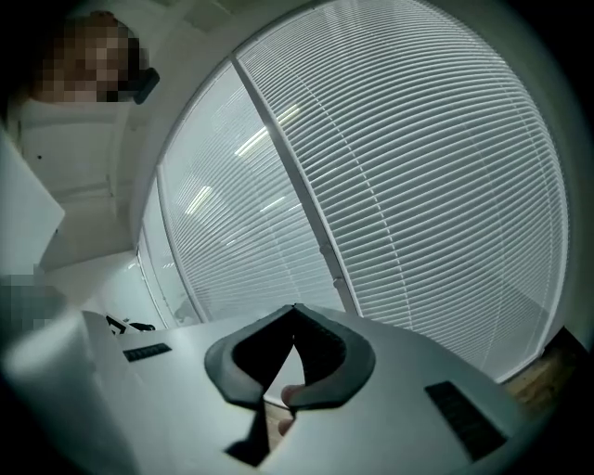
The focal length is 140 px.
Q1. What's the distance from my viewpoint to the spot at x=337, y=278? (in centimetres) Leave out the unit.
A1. 39.8

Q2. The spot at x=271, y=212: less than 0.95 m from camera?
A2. yes

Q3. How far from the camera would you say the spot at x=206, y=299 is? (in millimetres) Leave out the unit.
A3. 795

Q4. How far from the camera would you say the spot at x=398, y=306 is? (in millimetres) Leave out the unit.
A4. 337

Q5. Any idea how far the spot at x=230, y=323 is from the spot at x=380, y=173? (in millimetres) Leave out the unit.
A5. 1014

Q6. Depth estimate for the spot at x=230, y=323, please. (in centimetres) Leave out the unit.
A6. 72.4

